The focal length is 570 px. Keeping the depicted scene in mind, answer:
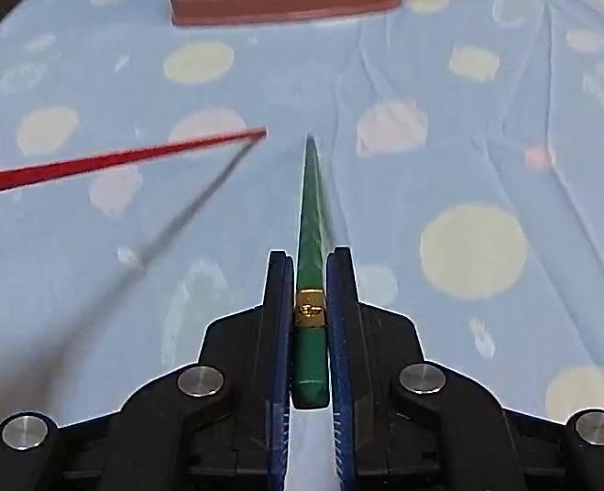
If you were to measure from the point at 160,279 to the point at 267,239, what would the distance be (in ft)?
0.187

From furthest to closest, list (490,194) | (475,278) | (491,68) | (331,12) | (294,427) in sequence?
(331,12)
(491,68)
(490,194)
(475,278)
(294,427)

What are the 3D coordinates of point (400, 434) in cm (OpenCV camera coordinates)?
(1.4, 2.8, 7.9)

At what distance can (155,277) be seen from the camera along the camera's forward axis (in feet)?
0.915

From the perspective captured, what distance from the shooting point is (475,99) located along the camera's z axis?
0.324 meters

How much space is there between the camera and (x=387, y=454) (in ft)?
0.247

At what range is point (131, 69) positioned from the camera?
1.294ft

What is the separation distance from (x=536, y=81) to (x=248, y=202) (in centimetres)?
19.4

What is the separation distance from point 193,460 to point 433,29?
36.5 cm

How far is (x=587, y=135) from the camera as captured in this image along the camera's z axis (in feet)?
0.965

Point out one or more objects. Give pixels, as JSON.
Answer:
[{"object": "green chopstick", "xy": [311, 197]}, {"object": "red chopstick", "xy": [105, 160]}]

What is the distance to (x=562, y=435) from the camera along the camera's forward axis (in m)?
0.075

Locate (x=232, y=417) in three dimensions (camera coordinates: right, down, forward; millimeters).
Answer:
(-10, 26, 82)

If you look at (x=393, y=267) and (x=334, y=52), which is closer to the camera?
(x=393, y=267)

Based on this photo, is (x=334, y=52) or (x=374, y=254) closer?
(x=374, y=254)

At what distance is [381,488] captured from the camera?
7.4 centimetres

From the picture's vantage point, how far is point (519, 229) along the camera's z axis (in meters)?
0.266

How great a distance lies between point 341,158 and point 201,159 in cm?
8.2
